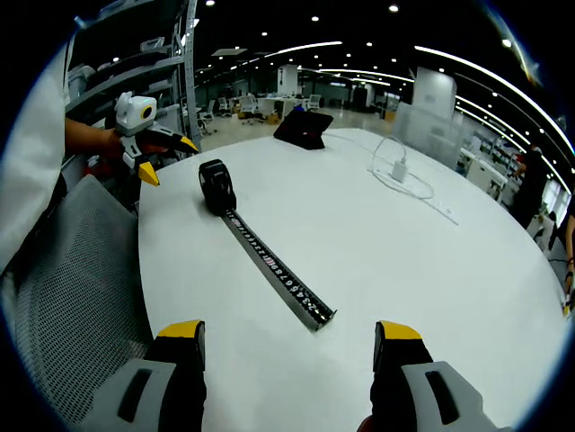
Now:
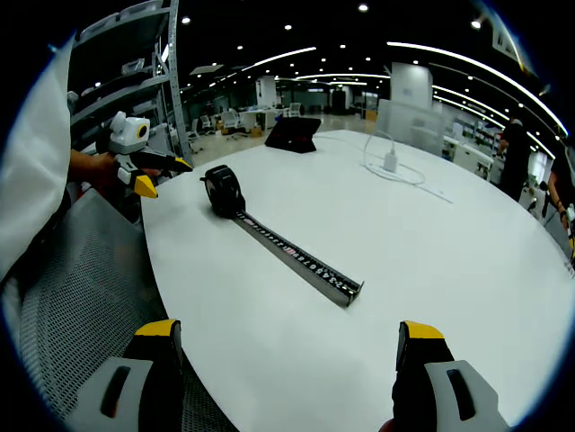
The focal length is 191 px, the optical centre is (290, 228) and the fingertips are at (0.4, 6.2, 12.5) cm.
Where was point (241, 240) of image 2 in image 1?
[225, 241]
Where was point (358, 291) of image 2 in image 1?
[330, 317]
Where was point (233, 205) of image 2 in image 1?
[224, 202]
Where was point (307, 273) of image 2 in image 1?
[283, 288]
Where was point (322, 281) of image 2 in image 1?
[294, 300]
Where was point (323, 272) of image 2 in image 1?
[299, 290]
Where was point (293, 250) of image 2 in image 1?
[273, 261]
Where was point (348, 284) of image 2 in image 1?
[321, 308]
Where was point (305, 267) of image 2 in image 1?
[281, 282]
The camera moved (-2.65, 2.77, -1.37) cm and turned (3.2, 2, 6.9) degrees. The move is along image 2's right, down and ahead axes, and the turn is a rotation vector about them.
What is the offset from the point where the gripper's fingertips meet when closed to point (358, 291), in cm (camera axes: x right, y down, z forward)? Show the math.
Same point in image 1: (330, 317)
Lens distortion: too large to triangulate
Depth by eye ≈ 18.5 cm
Right of the camera ≈ 7.3 cm
Down from the camera ≈ 6.6 cm
From the fingertips = (right, down, depth) - fingertips = (7.3, 6.6, 18.5) - (0.4, 6.2, 12.5) = (6.9, 0.4, 6.0) cm
If I closed now, would that point be between the fingertips? no
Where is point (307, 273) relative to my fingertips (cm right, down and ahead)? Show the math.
Same point in image 1: (283, 288)
Lens distortion: small
Without the rotation = (283, 288) rotated by (-3.2, -2, -6.9) degrees = (284, 301)
Parallax in y = 301 - 273 = 28 px
Pixels from centre = 301 - 228 = 73 px
Depth = (focal length * move down - pixels from centre * move ahead) / parallax = (191 * 2.77 - 73 * (-1.37)) / 28 = (529.07 - (-100.01)) / 28 = 629.08 / 28 = 22.5 cm
Right of the camera = (x - centre x) * depth / focal length = (307 - 290) * 22.5 / 191 = 2.0 cm
Down from the camera = (y - centre y) * depth / focal length = (273 - 228) * 22.5 / 191 = 5.3 cm
From the fingertips = (right, down, depth) - fingertips = (2.0, 5.3, 22.5) - (0.4, 6.2, 12.5) = (1.6, -0.9, 10.0) cm
If I closed now, would that point be between the fingertips? no
